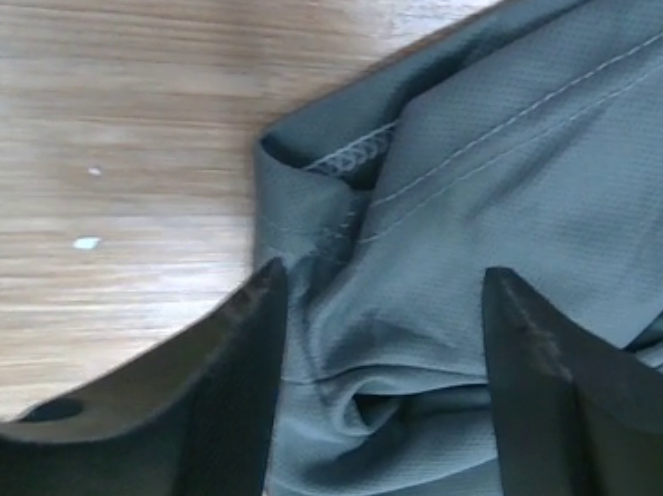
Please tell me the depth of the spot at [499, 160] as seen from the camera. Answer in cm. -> 14.7
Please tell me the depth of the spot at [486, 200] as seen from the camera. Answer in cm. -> 15.3
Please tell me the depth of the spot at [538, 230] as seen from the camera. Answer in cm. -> 15.7
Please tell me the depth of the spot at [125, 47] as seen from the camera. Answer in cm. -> 13.3
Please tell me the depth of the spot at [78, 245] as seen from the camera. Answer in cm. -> 15.8
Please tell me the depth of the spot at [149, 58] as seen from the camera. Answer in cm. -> 13.5
